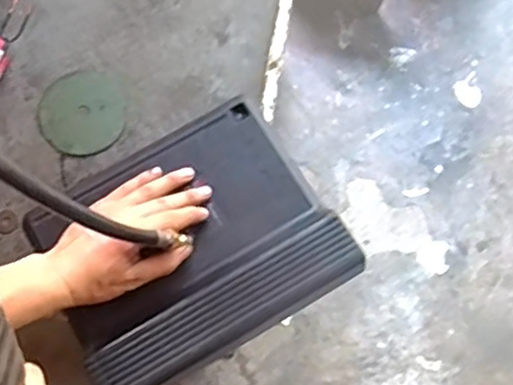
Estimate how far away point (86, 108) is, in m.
0.714
